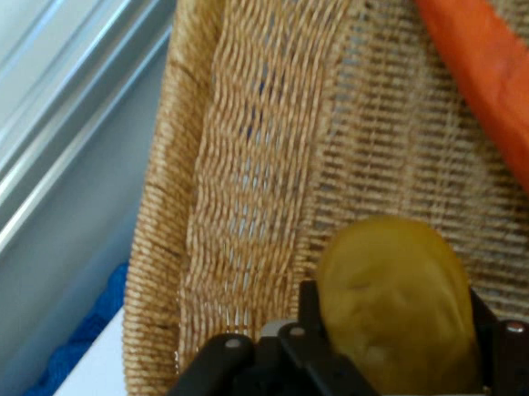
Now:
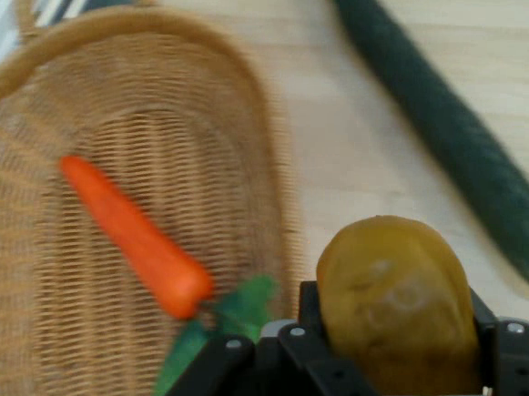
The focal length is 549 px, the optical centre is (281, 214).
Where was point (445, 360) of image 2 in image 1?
moved
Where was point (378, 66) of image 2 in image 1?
out of view
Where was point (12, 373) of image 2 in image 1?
[258, 297]
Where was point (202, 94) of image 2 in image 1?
out of view
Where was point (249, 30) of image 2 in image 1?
out of view
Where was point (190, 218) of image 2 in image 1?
out of view
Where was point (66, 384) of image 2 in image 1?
hidden
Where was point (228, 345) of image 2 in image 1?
on the gripper
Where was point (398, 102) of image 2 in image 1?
out of view
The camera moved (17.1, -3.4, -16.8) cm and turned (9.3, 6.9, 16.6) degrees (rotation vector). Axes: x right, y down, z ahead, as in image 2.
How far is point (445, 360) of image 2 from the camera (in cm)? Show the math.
In image 1: it moved, so can't triangulate
Depth by eye: about 14.0 cm
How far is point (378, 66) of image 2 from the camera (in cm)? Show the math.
In image 1: out of view, so can't triangulate
Depth by eye: about 42.1 cm
